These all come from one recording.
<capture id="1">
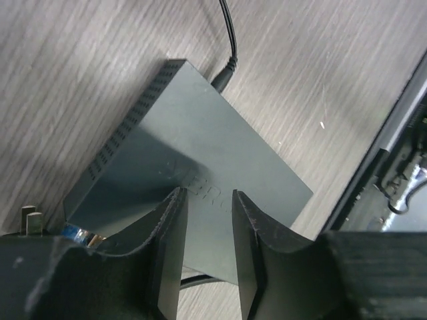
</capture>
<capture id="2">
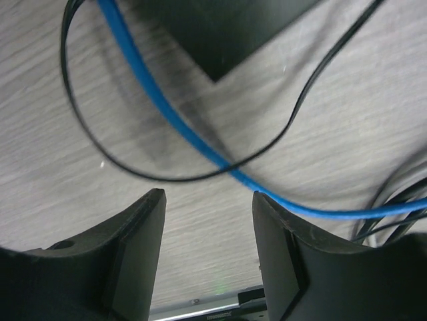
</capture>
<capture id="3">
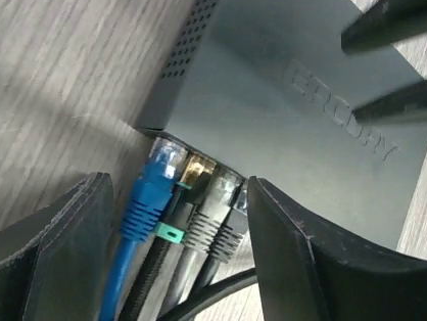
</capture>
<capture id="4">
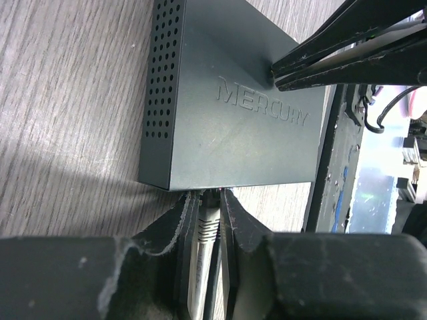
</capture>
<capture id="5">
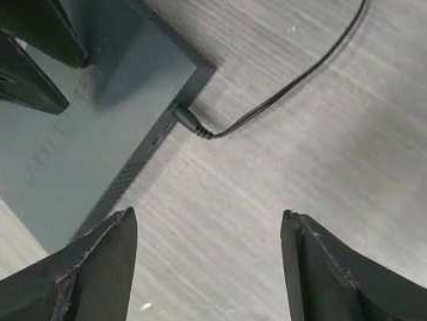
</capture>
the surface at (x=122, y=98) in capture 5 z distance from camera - 26.3cm.
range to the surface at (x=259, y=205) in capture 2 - 12.6cm.
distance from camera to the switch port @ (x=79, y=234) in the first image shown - 14.2cm.
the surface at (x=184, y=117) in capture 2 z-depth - 13.5cm.
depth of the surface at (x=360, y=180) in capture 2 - 17.6cm.
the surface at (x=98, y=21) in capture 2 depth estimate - 10.3cm.
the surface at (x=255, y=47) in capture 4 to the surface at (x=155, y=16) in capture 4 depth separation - 2.3cm.
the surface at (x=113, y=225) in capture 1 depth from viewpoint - 13.7cm.
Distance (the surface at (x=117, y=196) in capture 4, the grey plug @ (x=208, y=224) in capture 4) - 5.1cm.
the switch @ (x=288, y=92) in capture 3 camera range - 17.0cm.
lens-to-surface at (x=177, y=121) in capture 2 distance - 12.9cm.
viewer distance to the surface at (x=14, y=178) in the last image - 30.5cm.
